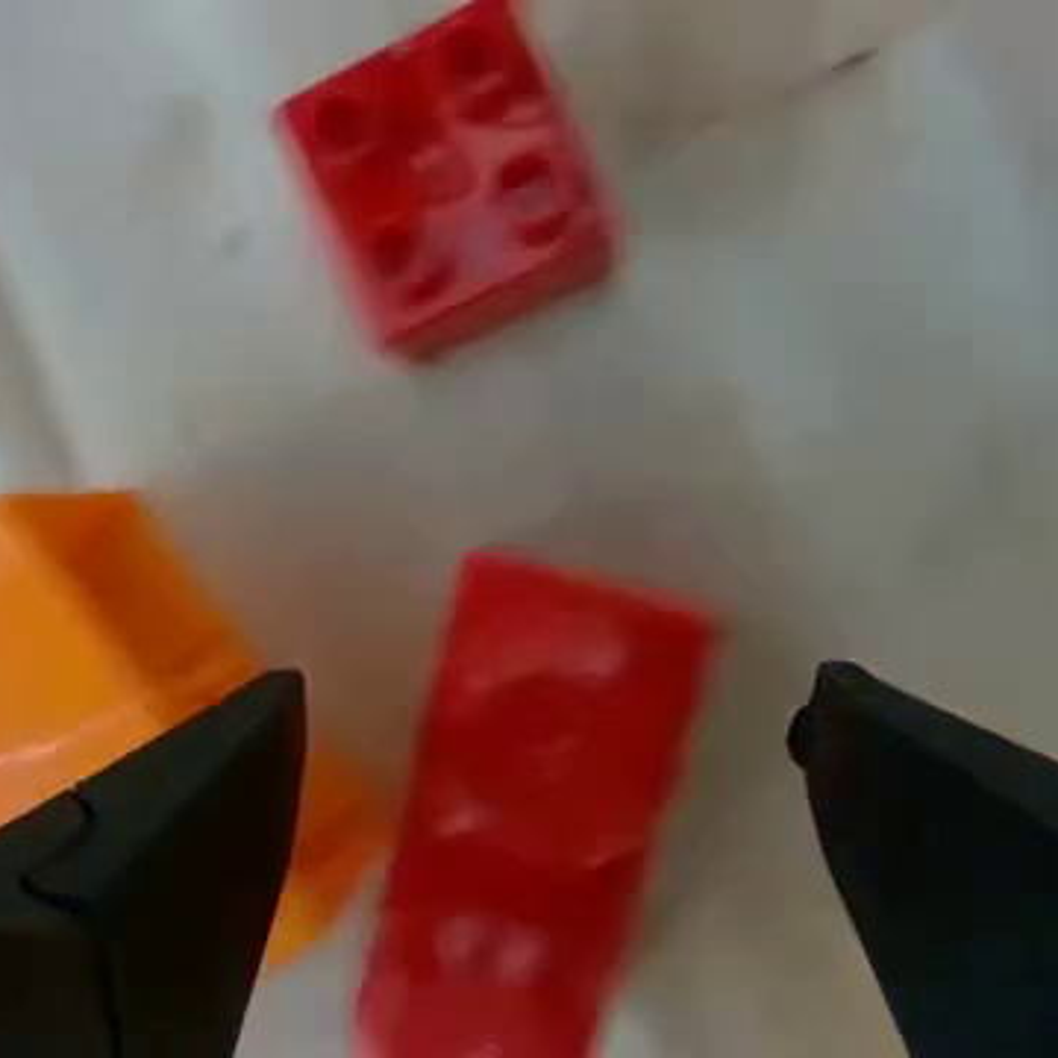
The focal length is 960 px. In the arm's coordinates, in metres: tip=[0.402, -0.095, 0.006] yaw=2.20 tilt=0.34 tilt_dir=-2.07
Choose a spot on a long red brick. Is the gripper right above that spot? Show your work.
Long red brick: at (530, 809)
Spot straight below the gripper: (551, 704)
Gap right in the picture ≈ 0.000 m
Gap up in the picture ≈ -0.007 m
Picture right, in the arm's axes = (cos(yaw), sin(yaw)) = (cos(2.20), sin(2.20)) = (-0.589, 0.808)
Picture up, in the arm's axes = (-sin(yaw), cos(yaw)) = (-0.808, -0.589)
Move = gap right * picture right + gap up * picture up = 0.000 * (-0.589, 0.808) + (-0.007) * (-0.808, -0.589) = (0.006, 0.004) m
Goal = tip + move = (0.402, -0.095) + (0.006, 0.004) = (0.408, -0.091) m
Length of the move = sqrt(0.006^2 + 0.004^2) = 0.007 m
Lined up (within 0.02 m)? 0.007 < 0.02, so yes
